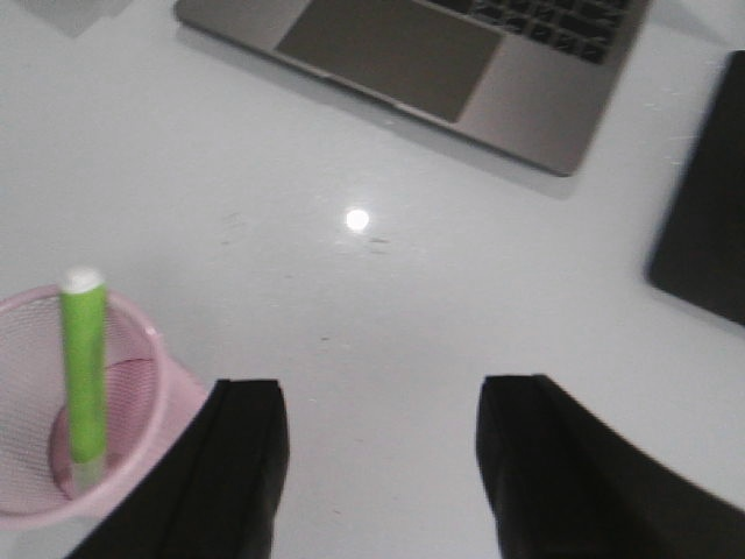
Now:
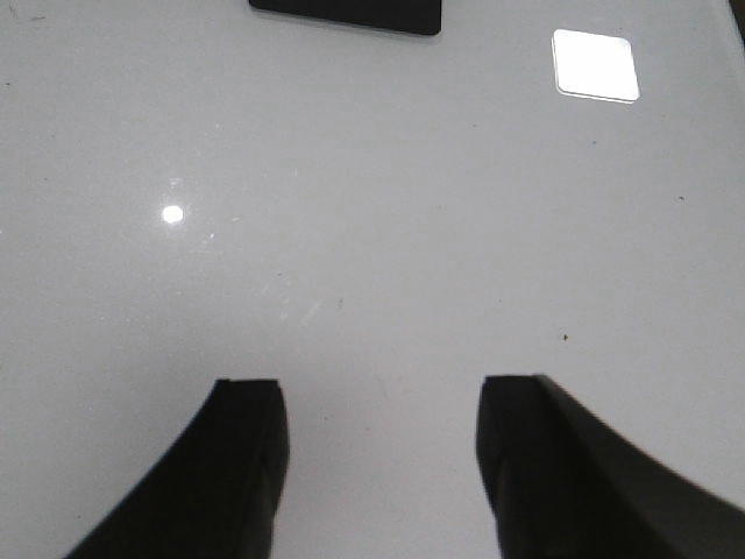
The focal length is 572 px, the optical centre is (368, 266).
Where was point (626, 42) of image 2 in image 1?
out of view
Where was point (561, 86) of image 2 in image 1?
out of view
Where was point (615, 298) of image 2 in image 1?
out of view
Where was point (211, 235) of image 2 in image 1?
out of view
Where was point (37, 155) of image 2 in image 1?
[343, 463]
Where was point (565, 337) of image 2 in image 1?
out of view
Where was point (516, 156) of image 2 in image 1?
out of view
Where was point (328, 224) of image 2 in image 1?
out of view
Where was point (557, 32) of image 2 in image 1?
out of view
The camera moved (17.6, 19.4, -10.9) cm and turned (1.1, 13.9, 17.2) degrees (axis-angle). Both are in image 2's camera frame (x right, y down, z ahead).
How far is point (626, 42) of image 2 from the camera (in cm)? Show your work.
In image 1: out of view, so can't triangulate
Depth ~ 52.0 cm
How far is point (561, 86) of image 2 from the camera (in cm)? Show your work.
In image 1: out of view, so can't triangulate
Depth ~ 48.5 cm
